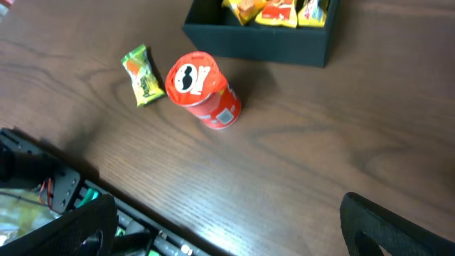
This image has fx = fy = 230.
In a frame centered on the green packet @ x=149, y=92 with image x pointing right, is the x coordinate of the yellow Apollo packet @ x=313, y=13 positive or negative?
Positive.
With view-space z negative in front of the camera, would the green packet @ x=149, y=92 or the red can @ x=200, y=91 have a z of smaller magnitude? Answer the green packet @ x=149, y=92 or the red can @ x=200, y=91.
The red can.
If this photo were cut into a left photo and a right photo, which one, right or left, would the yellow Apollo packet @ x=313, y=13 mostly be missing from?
Left.
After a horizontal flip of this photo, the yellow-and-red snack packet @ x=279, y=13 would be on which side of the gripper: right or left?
Left.
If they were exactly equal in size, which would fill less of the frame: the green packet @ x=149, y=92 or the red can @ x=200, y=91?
The green packet.
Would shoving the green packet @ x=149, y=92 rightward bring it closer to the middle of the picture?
Yes.
